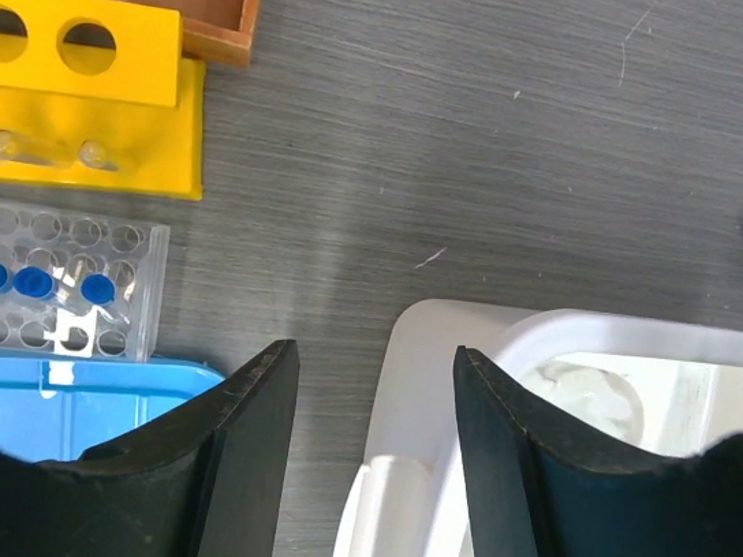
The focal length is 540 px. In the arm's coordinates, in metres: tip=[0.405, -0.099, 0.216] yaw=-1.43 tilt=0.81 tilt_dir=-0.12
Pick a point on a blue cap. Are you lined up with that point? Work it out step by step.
Blue cap: at (33, 283)
Where the gripper would land, going straight down: (295, 285)
Error right in the picture ~ -0.124 m
Error up in the picture ~ 0.010 m
Picture right, in the arm's axes = (cos(yaw), sin(yaw)) = (cos(-1.43), sin(-1.43)) = (0.140, -0.990)
Picture up, in the arm's axes = (-sin(yaw), cos(yaw)) = (0.990, 0.140)
Move = error right * picture right + error up * picture up = -0.124 * (0.140, -0.990) + 0.010 * (0.990, 0.140) = (-0.007, 0.124) m
Target = tip + move = (0.405, -0.099) + (-0.007, 0.124) = (0.398, 0.025) m
Length of the move = sqrt((-0.007)**2 + 0.124**2) = 0.124 m
Lined up (within 0.02 m)? 0.124 >= 0.02, so no
